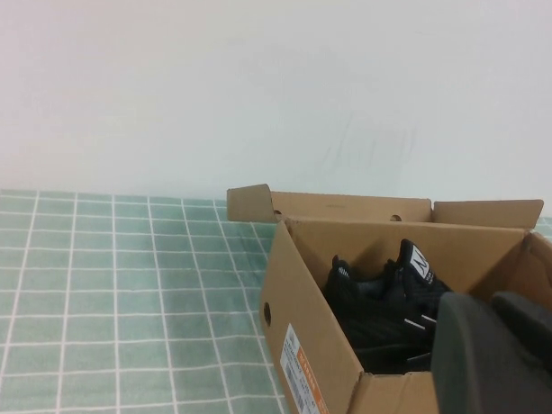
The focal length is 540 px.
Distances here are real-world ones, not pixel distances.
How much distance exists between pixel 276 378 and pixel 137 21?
0.414 m

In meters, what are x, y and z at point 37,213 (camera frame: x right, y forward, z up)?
(-0.291, 0.669, -0.008)

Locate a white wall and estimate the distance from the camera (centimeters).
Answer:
[261, 85], 69.2 centimeters

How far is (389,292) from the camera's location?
1.713ft

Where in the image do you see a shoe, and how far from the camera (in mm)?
[386,296], 521 mm

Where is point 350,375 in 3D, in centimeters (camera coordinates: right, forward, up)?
(5.0, 36.6, -11.4)

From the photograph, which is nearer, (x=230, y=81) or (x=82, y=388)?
(x=82, y=388)

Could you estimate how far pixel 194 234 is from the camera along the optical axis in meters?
0.697

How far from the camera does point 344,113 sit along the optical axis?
0.746m

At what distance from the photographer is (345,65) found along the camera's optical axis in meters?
0.703

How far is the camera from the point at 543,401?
0.233ft

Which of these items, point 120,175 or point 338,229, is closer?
point 338,229

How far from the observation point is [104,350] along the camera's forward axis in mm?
497

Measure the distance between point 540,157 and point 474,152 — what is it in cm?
12.1

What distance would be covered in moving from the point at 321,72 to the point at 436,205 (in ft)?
0.855

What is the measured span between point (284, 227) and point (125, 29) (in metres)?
0.301

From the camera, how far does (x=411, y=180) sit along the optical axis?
841 mm

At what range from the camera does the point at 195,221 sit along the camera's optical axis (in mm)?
724

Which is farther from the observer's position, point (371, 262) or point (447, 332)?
point (371, 262)
